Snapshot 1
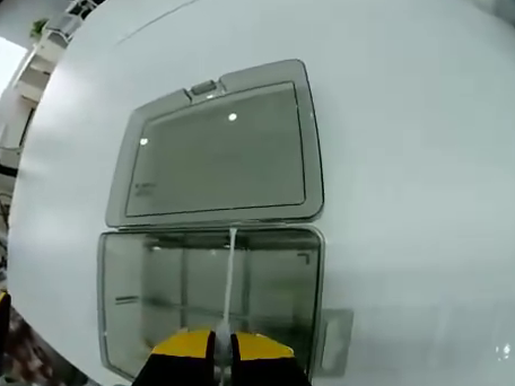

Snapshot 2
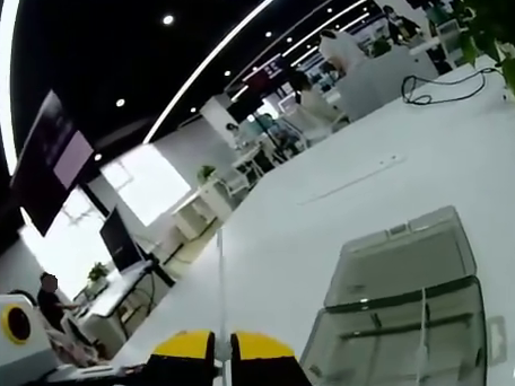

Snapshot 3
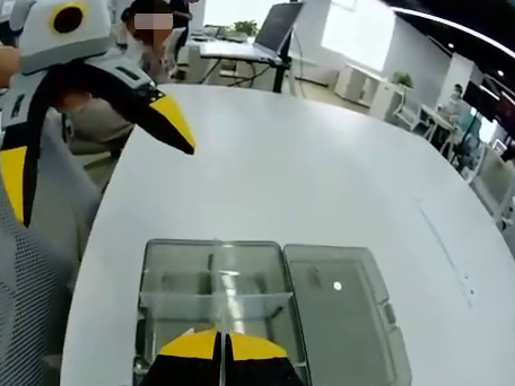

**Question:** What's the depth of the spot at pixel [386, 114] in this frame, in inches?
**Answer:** roughly 125.1 inches

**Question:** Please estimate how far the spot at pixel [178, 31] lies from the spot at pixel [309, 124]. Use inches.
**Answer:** roughly 79.0 inches

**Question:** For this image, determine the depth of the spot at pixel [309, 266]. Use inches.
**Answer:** roughly 8.6 inches

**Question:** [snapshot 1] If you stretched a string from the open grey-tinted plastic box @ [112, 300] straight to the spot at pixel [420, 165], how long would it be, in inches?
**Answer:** roughly 9.9 inches

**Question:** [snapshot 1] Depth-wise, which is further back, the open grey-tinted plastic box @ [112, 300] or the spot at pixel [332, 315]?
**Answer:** the open grey-tinted plastic box @ [112, 300]

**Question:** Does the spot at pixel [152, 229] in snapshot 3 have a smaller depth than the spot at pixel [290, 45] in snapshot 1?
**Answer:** no

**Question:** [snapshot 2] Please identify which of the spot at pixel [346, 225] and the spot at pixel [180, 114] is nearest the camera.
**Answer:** the spot at pixel [346, 225]

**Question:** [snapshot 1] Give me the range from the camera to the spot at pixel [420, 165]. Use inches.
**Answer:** roughly 5.4 inches

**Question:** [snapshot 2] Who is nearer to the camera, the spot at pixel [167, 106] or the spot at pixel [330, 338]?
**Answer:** the spot at pixel [330, 338]

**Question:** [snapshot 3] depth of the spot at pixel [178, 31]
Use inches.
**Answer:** roughly 70.4 inches

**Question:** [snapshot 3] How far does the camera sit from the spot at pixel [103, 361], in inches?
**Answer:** roughly 4.9 inches

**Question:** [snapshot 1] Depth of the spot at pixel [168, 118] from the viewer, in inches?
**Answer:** roughly 7.2 inches

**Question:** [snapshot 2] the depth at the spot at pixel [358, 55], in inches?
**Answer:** roughly 71.1 inches

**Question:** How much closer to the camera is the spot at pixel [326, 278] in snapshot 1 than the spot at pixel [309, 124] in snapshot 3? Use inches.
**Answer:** 17.0 inches

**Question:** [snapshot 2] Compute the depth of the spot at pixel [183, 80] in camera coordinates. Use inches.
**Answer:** roughly 177.3 inches

